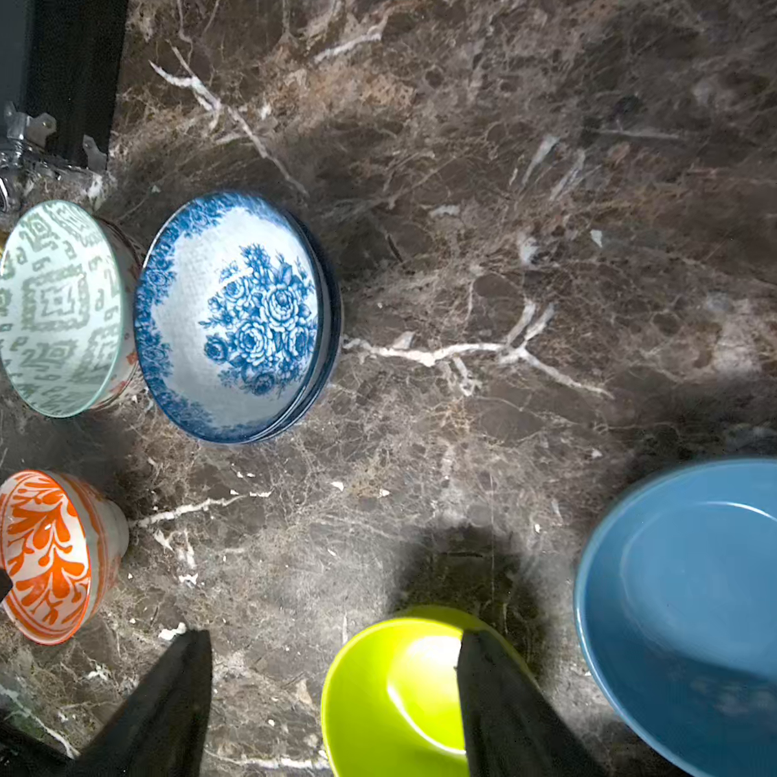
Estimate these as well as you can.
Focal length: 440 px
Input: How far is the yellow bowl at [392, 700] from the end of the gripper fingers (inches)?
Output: 7.4 inches
